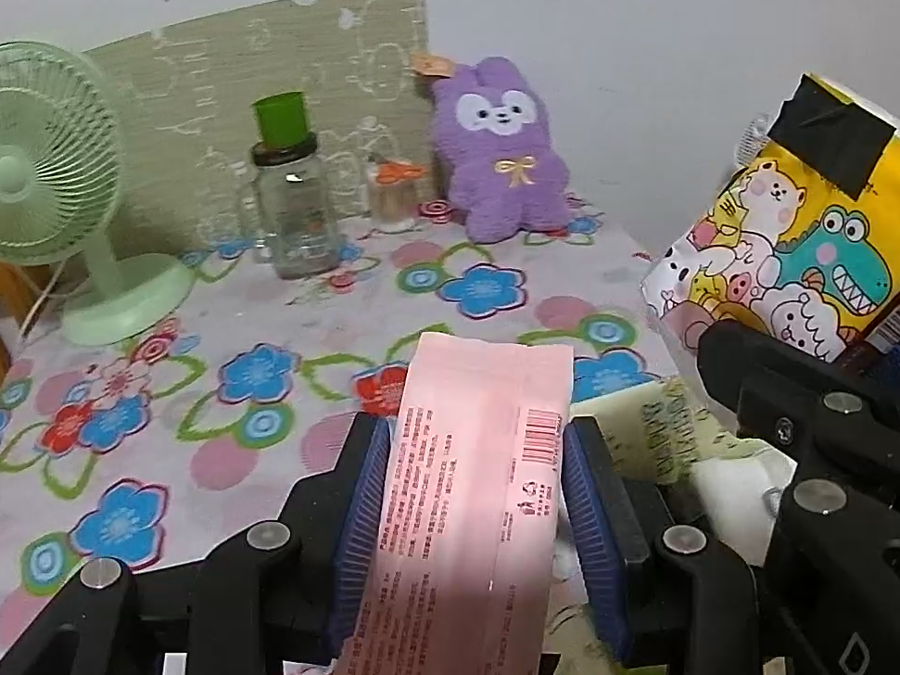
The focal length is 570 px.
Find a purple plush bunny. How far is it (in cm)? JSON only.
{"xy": [492, 137], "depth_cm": 60.6}
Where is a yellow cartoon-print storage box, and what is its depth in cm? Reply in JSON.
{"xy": [827, 247], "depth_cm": 9.9}
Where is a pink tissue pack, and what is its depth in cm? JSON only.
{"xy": [441, 653], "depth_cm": 9.0}
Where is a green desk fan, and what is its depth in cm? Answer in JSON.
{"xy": [24, 150], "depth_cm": 36.2}
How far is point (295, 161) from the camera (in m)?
0.536
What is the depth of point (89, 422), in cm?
40.8
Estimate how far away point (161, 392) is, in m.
0.440
